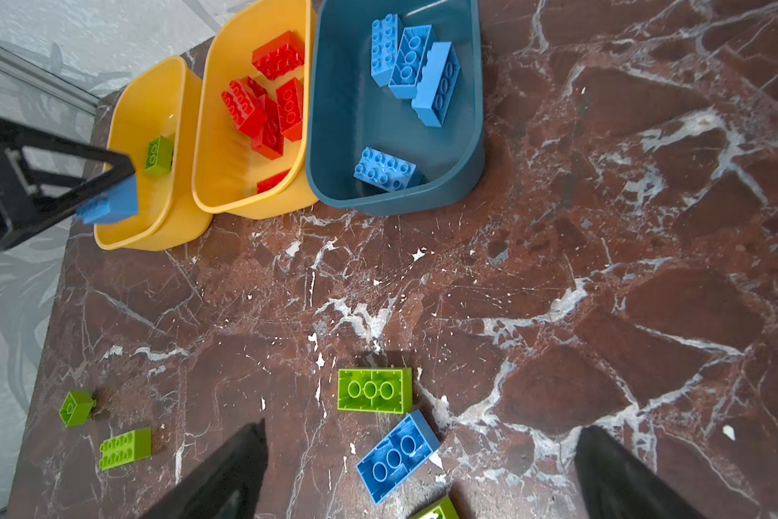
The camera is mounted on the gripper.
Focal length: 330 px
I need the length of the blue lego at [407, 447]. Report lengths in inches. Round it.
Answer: 3 in
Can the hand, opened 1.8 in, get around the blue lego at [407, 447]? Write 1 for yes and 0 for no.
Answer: 1
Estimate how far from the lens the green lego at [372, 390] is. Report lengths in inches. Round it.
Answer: 11 in
